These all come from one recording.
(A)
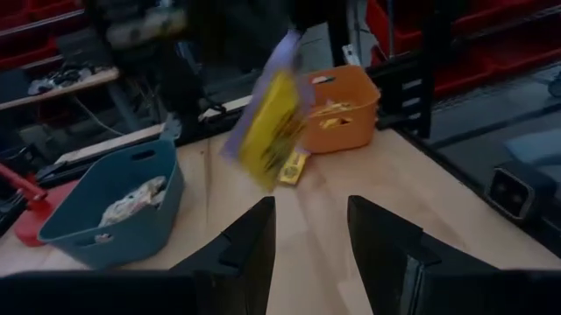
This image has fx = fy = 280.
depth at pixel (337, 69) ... 57 cm
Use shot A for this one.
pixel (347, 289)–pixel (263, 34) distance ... 24 cm
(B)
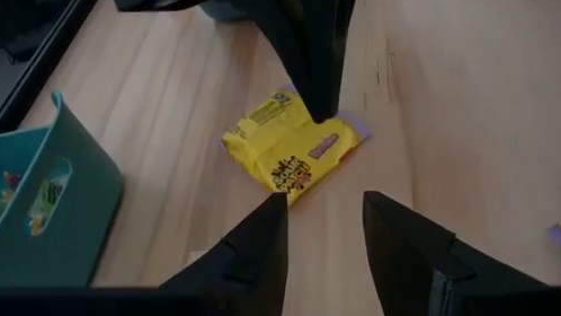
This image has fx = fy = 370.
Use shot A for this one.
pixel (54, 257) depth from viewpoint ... 43 cm
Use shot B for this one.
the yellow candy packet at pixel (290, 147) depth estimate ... 23 cm
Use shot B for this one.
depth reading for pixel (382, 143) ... 22 cm
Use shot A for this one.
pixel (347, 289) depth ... 28 cm
